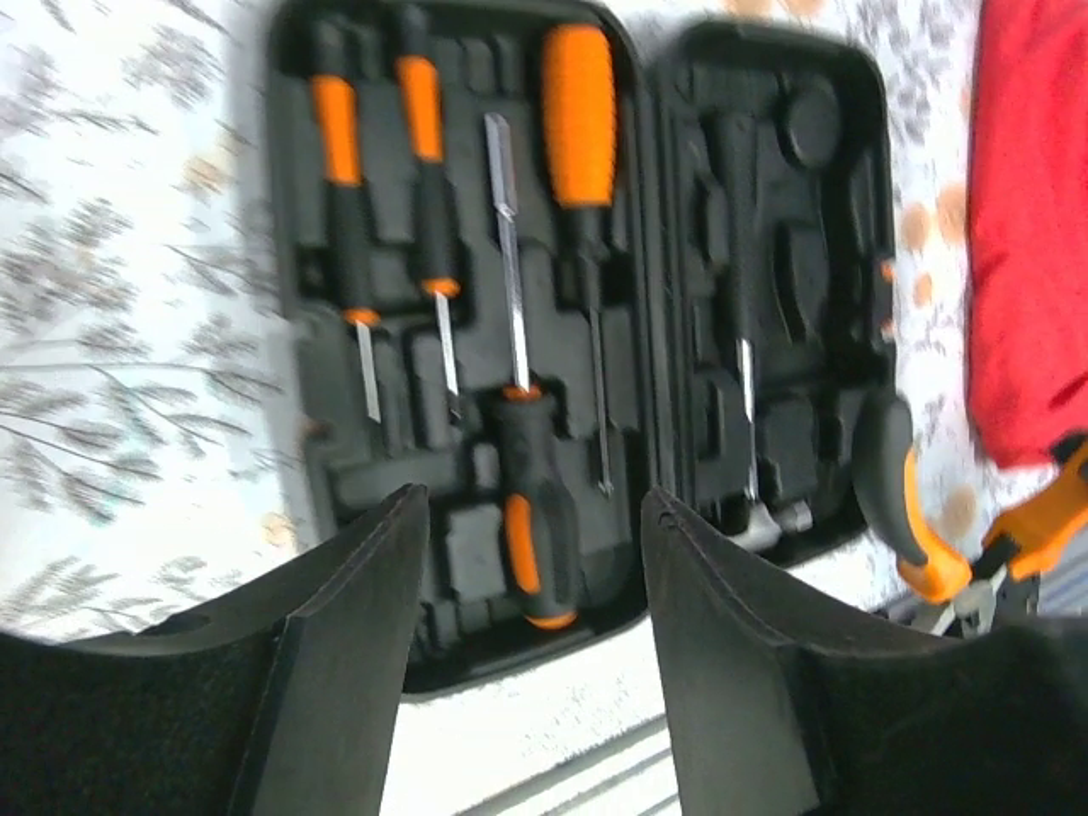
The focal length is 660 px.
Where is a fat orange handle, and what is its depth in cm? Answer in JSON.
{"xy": [575, 72], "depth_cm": 24.2}
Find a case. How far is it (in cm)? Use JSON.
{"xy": [803, 204], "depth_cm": 33.3}
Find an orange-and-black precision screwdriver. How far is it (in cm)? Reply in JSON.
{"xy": [334, 94], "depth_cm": 21.0}
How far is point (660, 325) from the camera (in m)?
0.275
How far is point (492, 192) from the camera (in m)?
0.241
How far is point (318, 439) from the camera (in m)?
0.217
